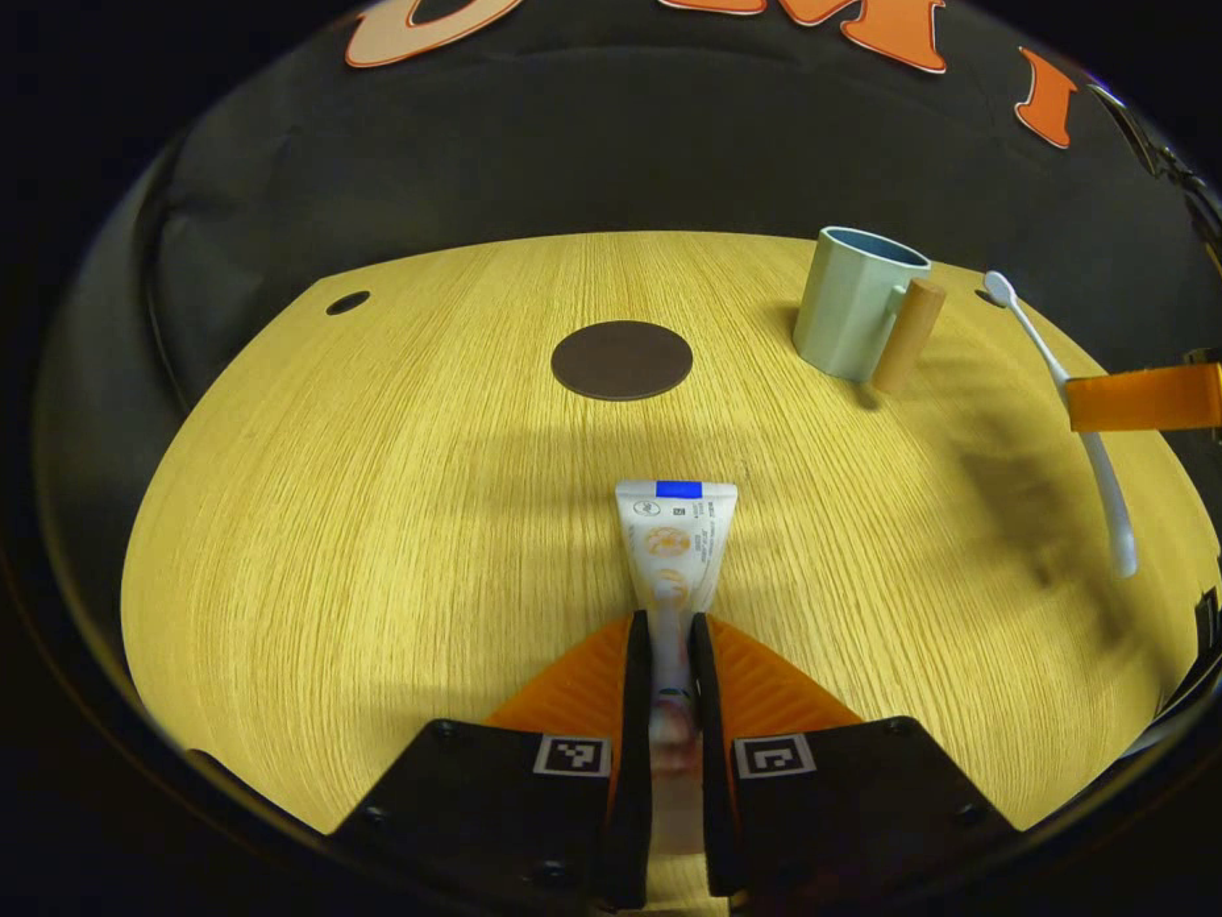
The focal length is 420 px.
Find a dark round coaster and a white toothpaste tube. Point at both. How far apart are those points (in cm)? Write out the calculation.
Dark round coaster: at (622, 359), depth ≈ 27.1 cm
White toothpaste tube: at (674, 535), depth ≈ 15.3 cm
Gap across the image ≈ 11.1 cm
Depth gap = 27.1 - 15.3 = 11.8 cm
Distance = √(gap across the image² + depth gap²) = √(11.1² + 11.8²) = 16.2 cm
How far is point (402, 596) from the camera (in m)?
0.153
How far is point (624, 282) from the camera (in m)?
0.352
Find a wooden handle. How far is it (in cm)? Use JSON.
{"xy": [910, 337], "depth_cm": 19.8}
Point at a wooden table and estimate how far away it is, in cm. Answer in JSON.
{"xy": [356, 522], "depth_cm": 17.6}
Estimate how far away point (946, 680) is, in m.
0.135
